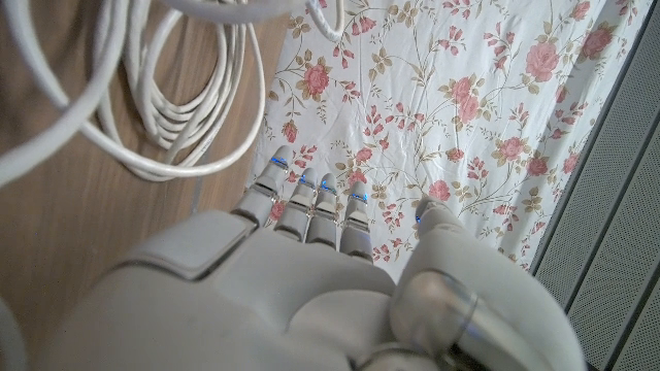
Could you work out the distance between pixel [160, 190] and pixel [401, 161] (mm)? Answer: 521 mm
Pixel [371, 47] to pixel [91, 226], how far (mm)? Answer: 565 mm
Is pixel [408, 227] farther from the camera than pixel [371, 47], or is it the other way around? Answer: pixel [408, 227]
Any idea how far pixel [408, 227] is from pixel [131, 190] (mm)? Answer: 598 mm
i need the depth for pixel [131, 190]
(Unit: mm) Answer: 162 mm
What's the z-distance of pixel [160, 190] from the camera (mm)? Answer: 196 mm
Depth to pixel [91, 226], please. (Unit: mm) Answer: 137 mm
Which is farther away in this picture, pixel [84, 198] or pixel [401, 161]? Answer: pixel [401, 161]
